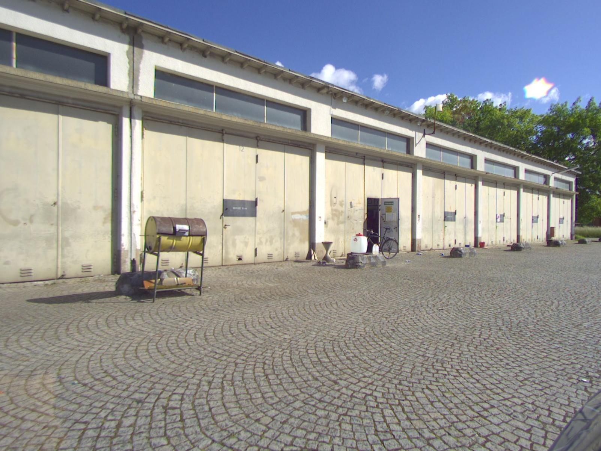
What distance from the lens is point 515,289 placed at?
782 cm

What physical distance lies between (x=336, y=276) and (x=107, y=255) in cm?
527

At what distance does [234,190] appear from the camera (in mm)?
10457

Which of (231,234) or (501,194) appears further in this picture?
(501,194)

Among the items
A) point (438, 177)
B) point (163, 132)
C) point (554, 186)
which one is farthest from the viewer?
point (554, 186)

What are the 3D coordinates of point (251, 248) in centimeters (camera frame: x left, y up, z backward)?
(143, -66, -1084)

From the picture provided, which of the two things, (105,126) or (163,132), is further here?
(163,132)

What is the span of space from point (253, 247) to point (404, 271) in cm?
429

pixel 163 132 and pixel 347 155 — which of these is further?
pixel 347 155

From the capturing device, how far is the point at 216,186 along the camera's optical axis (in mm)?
10083

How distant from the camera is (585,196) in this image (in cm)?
3431

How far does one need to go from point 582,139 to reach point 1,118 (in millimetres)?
45855

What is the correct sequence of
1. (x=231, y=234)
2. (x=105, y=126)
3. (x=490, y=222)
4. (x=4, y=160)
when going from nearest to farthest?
(x=4, y=160), (x=105, y=126), (x=231, y=234), (x=490, y=222)

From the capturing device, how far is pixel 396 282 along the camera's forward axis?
821 centimetres

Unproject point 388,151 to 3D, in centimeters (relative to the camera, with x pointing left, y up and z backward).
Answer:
(-339, 273, -1440)

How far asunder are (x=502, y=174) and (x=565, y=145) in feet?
55.9

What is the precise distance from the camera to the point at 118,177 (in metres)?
8.46

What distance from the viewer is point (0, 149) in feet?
23.2

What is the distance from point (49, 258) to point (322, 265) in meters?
6.66

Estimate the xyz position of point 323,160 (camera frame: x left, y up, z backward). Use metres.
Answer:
(-0.78, 2.10, -12.50)

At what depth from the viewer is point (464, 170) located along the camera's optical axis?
18809 mm

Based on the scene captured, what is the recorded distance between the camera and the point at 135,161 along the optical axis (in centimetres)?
858

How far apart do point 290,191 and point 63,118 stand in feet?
20.4
